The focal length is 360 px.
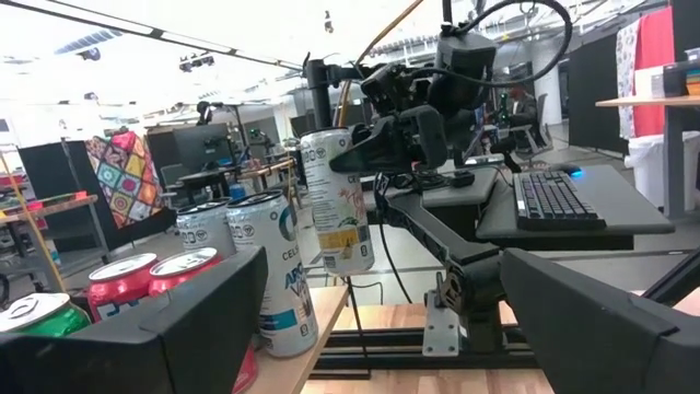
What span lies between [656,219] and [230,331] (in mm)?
844

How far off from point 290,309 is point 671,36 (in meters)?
4.247

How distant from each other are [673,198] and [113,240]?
6.232 metres

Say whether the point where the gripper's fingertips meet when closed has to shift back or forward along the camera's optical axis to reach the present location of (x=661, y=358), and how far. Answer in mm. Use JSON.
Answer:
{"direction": "back", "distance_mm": 52}

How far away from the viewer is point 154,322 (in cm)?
6.1

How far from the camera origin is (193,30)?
3.607 meters

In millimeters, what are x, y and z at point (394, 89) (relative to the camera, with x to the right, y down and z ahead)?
(45, -121, 387)

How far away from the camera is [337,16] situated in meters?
4.691

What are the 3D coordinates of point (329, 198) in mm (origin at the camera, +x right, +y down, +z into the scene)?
(-24, -2, 366)

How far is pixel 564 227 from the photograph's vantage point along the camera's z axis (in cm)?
70.0

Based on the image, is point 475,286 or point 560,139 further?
point 560,139

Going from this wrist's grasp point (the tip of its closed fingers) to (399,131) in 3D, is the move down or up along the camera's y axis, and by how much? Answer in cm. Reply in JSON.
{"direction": "up", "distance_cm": 8.7}

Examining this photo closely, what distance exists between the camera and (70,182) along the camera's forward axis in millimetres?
4593

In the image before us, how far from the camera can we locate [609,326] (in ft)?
0.220

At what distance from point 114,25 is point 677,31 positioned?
4.591 m

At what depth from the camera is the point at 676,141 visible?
2501 millimetres

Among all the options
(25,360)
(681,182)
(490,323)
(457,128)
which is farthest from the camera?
(681,182)

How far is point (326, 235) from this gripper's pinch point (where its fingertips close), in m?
0.264

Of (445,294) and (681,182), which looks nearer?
(445,294)

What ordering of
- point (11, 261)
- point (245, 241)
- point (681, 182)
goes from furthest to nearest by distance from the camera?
1. point (11, 261)
2. point (681, 182)
3. point (245, 241)

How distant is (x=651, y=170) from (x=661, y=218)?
2.703 metres

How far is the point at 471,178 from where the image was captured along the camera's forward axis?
91.9 centimetres

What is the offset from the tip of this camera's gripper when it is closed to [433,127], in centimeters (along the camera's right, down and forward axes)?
(6.6, -8.7, 22.4)

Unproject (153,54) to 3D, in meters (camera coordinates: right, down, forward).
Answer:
(-2.762, -2.021, 4.858)

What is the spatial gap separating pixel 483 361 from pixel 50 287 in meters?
4.373

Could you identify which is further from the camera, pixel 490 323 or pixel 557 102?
pixel 557 102

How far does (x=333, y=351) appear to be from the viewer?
0.560 metres
